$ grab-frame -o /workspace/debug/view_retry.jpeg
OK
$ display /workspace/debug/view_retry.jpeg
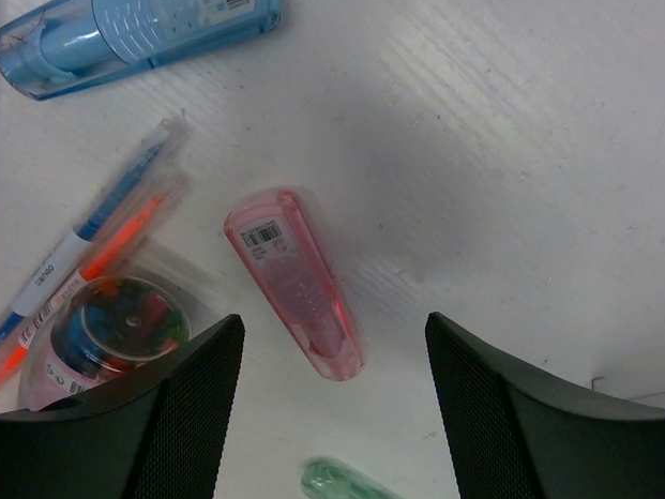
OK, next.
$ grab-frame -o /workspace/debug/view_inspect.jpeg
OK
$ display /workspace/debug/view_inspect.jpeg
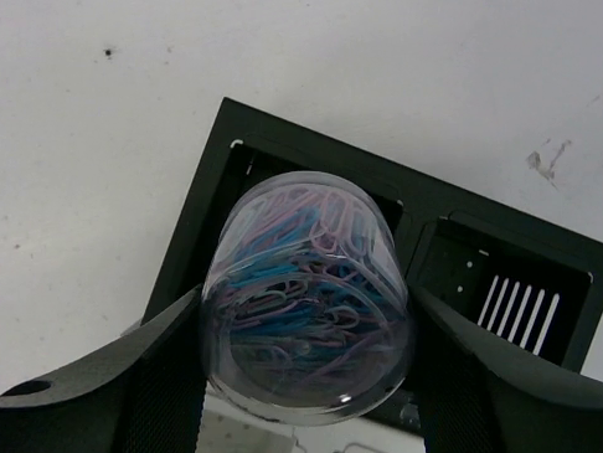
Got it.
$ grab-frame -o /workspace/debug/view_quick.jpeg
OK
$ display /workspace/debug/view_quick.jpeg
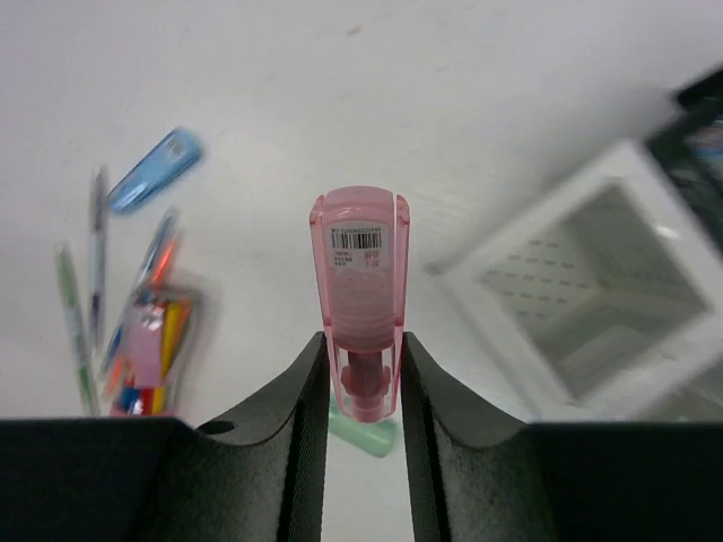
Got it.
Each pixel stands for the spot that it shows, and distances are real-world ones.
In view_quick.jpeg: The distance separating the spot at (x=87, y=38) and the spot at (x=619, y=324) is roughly 43.0 cm.
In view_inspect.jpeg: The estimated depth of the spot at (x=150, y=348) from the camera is 9.3 cm.
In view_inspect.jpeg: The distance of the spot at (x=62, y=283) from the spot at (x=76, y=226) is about 3.9 cm.
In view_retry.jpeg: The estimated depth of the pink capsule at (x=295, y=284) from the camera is 14.9 cm.
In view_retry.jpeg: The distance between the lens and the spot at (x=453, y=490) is 22.3 cm.
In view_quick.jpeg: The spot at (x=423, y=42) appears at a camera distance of 32.3 cm.
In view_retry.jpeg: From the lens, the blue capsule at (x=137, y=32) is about 11.4 cm away.
